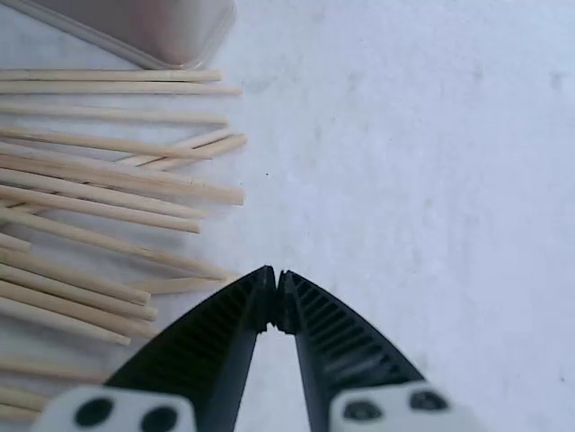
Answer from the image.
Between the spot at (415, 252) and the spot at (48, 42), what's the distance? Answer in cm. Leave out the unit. 21.6
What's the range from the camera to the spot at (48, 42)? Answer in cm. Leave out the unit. 20.3
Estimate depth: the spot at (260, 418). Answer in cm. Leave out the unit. 16.8
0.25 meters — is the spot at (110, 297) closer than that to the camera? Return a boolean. true
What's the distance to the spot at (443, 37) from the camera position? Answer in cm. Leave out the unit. 28.4
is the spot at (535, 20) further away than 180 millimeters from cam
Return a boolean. true
